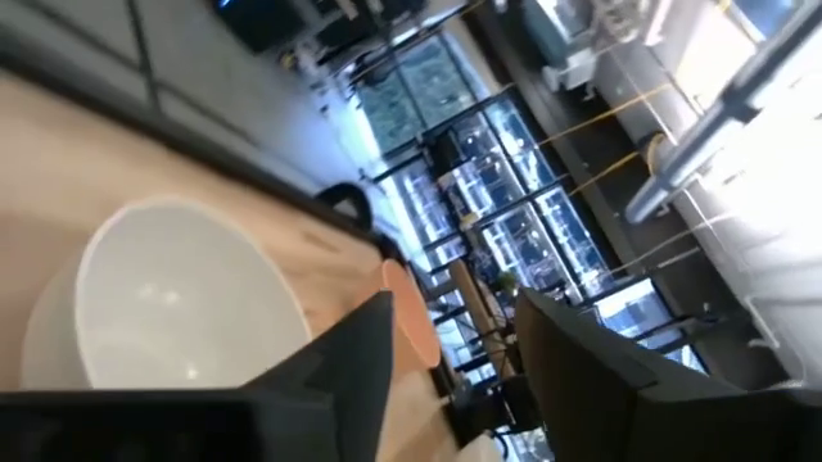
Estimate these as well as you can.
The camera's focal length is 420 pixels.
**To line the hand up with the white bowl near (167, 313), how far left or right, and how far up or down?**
6.7 inches left, 3.3 inches down

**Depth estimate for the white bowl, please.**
10.5 inches

